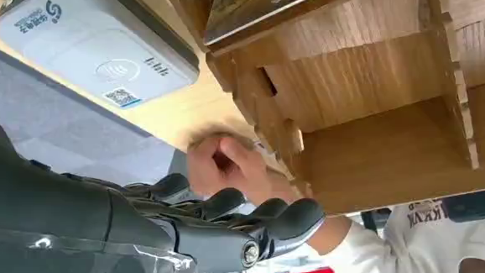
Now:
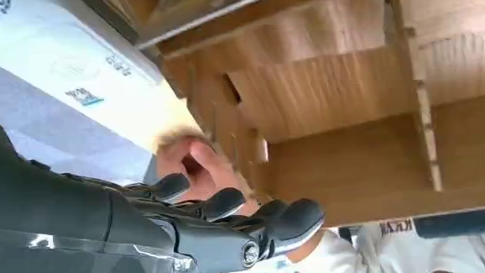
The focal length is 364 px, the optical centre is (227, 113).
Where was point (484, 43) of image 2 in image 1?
out of view
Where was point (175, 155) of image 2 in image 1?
[205, 152]
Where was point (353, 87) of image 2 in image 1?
[386, 74]
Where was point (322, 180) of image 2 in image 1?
[359, 165]
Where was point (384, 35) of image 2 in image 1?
[418, 22]
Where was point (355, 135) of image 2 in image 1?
[389, 121]
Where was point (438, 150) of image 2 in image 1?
[474, 129]
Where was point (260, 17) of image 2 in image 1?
[304, 11]
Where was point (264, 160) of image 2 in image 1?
[300, 149]
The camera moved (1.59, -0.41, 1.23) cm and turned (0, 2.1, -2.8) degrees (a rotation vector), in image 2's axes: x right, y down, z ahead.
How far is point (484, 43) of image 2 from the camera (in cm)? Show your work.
Same point in image 1: out of view, so can't triangulate
Estimated depth ≈ 18.2 cm
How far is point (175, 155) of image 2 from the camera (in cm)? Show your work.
Same point in image 1: (205, 152)
Lens distortion: small
With the camera's turn undone = (205, 152) rotated by (0, -2.1, 2.8) degrees = (190, 151)
Disparity in x = 190 − 175 = 15 px
Pixels from centre = 190 − 227 = -37 px
Depth = (focal length × move right − pixels from centre × move ahead) ÷ disparity = (364 × 1.59 − (-37) × 1.23) ÷ 15 = (578.76 − (-45.51)) ÷ 15 = 624.27 ÷ 15 = 41.6 cm
